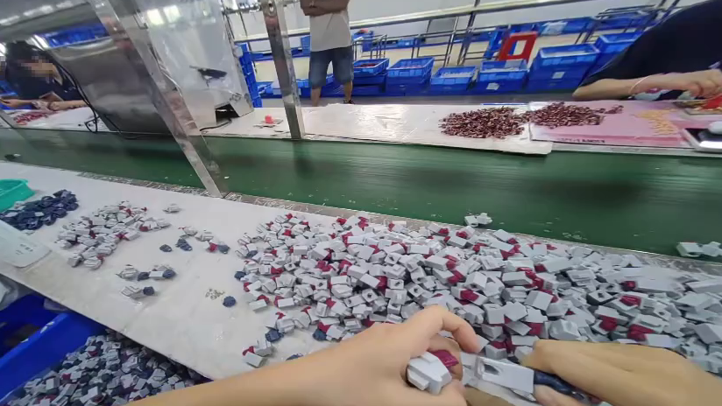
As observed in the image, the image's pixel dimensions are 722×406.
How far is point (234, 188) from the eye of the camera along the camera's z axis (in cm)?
70.7

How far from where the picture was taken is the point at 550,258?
1.297 feet

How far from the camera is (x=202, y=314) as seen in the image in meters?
0.36

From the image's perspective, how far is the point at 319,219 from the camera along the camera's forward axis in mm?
543

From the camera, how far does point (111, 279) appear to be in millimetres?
417

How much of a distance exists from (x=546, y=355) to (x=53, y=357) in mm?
881

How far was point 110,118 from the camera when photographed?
1.14 metres

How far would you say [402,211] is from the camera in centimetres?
59.8

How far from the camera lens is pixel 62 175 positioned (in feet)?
2.68

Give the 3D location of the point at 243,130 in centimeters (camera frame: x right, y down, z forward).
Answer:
(-46.3, -37.8, 109.1)

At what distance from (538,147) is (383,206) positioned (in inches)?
18.85

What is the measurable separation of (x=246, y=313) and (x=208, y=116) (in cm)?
113.8

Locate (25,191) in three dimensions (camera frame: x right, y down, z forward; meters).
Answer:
(-1.038, -0.062, 0.685)

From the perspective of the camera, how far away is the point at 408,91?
3578mm

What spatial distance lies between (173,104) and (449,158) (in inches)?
25.69

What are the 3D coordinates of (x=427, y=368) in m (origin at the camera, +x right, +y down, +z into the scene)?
(0.037, 0.122, 0.149)
